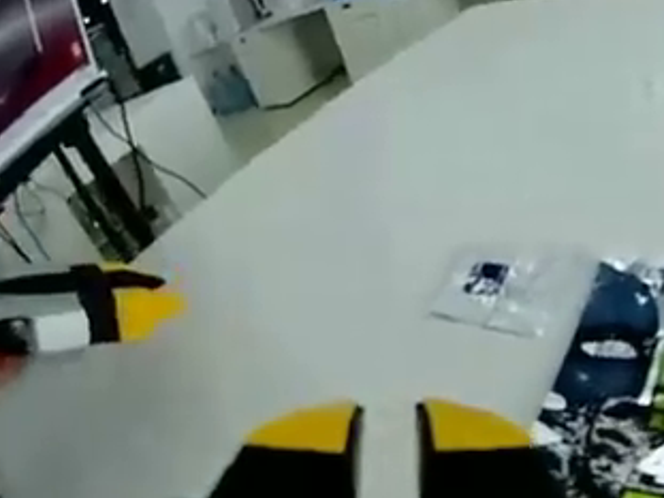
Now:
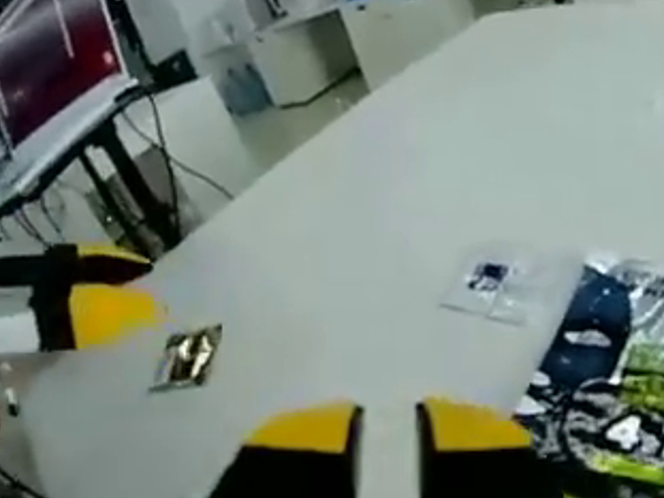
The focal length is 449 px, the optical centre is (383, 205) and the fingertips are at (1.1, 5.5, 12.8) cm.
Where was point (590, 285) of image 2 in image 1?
[607, 286]
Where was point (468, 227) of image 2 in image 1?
[460, 225]
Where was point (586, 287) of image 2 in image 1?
[602, 288]
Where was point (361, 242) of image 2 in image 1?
[341, 240]
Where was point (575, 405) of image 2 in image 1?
[599, 432]
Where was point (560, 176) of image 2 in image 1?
[562, 163]
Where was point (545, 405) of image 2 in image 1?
[561, 432]
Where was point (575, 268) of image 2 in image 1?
[588, 266]
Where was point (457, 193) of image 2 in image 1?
[448, 184]
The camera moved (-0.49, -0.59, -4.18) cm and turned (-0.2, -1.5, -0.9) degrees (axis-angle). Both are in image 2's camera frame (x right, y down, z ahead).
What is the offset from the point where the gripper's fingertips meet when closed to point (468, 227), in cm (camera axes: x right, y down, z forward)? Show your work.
Match in image 1: (460, 225)
Lens distortion: small
Corrected for the turn = (460, 225) rotated by (0.2, 1.5, 0.9) degrees = (472, 225)
Parallax in x = 472 - 468 = 4 px, too small to triangulate
Estimated depth ≈ 33.5 cm
Right of the camera = (x - centre x) × depth / focal length = (468 - 383) × 33.5 / 449 = 6.3 cm
Down from the camera = (y - centre y) × depth / focal length = (227 - 205) × 33.5 / 449 = 1.6 cm
From the fingertips = (right, down, depth) - fingertips = (6.3, 1.6, 33.5) - (1.1, 5.5, 12.8) = (5.2, -3.9, 20.7) cm
Would the fingertips close on that exact spot? no
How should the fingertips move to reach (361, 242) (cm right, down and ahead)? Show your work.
Match in image 1: (341, 240)
Lens distortion: small
Corrected for the turn = (341, 240) rotated by (0.2, 1.5, 0.9) degrees = (352, 238)
Parallax in x = 352 - 361 = -9 px, too small to triangulate
Estimated depth ≈ 37.0 cm
Right of the camera = (x - centre x) × depth / focal length = (361 - 383) × 37.0 / 449 = -1.8 cm
Down from the camera = (y - centre y) × depth / focal length = (242 - 205) × 37.0 / 449 = 3.0 cm
From the fingertips = (right, down, depth) - fingertips = (-1.8, 3.0, 37.0) - (1.1, 5.5, 12.8) = (-2.9, -2.5, 24.2) cm
Would the fingertips close on that exact spot? no
